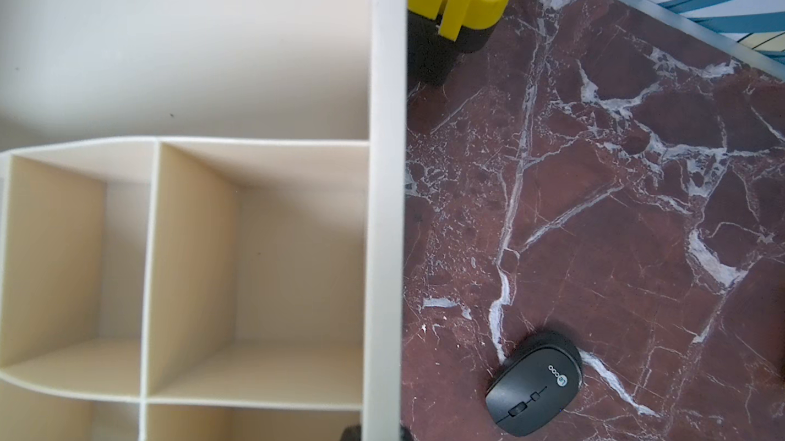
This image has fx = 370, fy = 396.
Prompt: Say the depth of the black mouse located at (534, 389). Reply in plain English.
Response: Looks like 33.5 cm.

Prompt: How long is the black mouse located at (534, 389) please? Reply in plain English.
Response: It's 9.8 cm long.

